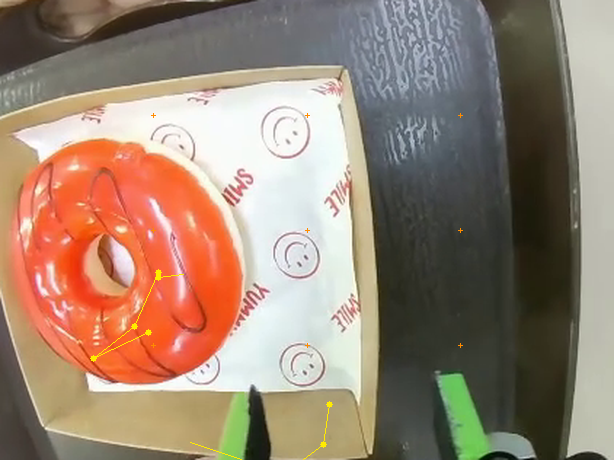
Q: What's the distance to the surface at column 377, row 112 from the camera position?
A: 21 centimetres.
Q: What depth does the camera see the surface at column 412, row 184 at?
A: 22 centimetres.
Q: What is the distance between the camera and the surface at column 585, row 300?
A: 42 centimetres.
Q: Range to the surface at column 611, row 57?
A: 39 centimetres.
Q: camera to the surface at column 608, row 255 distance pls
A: 41 centimetres.
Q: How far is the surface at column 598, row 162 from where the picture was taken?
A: 40 centimetres.
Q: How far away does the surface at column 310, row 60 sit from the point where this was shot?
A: 21 centimetres.
